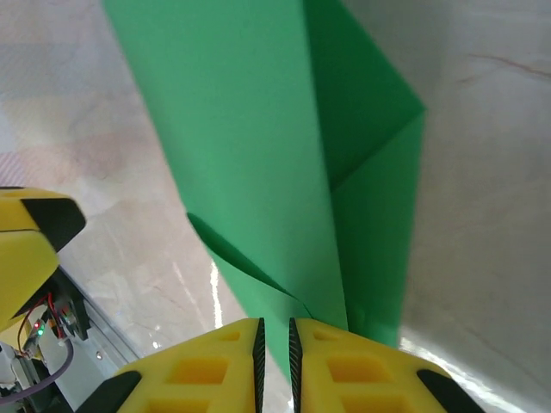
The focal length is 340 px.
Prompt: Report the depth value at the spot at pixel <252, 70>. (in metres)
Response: 0.081 m

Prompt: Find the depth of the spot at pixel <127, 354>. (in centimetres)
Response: 30.5 cm

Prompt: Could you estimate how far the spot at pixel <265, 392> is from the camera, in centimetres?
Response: 16.1 cm

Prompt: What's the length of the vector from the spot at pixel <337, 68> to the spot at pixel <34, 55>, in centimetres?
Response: 21.7 cm

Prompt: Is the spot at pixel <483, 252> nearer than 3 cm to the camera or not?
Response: no

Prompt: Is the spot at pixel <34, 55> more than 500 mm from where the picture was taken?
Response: no

